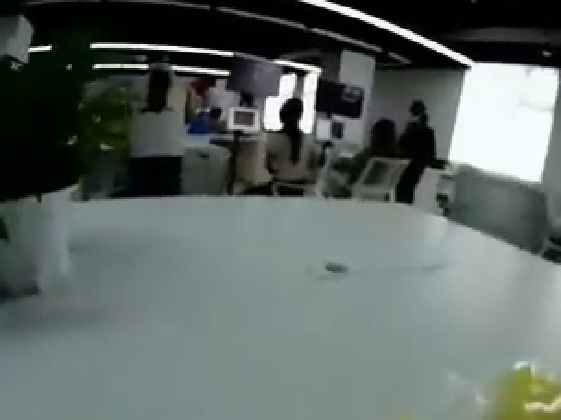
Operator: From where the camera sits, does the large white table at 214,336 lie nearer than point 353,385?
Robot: no
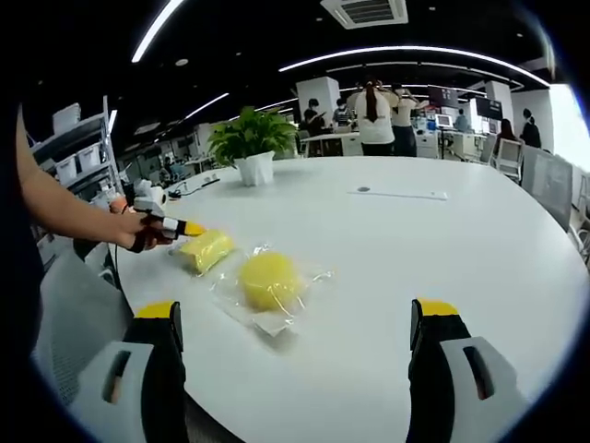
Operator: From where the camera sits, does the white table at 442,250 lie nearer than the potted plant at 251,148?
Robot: yes
